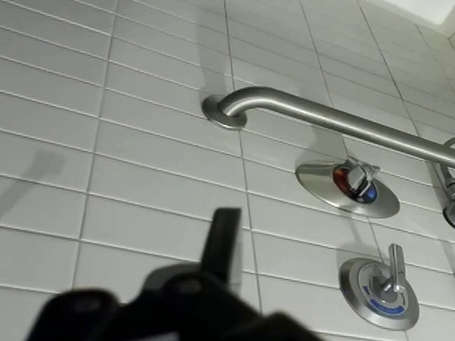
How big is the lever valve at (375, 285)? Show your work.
Physical size ≈ 11.3 cm
Edges: (367, 257), (390, 330)
Size in the image = √((390 - 367)² + (330 - 257)²) = 77 px
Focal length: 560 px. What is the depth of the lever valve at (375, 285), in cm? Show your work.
Depth = focal length × physical size / size in the image = 560 × 11.3 / 77 = 82.2 cm
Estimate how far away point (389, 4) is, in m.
1.762
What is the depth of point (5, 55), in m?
0.811
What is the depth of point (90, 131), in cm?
78.5
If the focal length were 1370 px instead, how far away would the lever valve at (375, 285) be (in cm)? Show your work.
Depth = focal length × physical size / size in the image = 1370 × 11.3 / 77 = 201.1 cm
